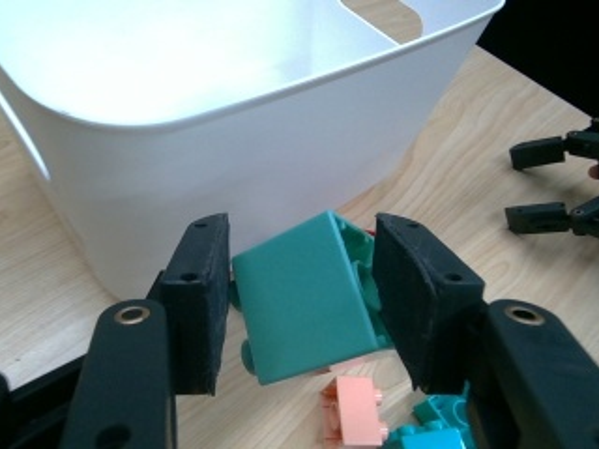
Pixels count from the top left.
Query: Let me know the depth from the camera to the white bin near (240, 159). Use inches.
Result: 6.1 in
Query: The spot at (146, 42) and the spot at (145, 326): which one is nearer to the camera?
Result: The spot at (145, 326)
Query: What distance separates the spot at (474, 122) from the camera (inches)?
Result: 16.8 in
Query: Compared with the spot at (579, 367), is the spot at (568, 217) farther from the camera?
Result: Yes
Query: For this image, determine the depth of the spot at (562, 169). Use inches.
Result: 16.2 in
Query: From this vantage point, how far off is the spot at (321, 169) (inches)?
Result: 8.5 in
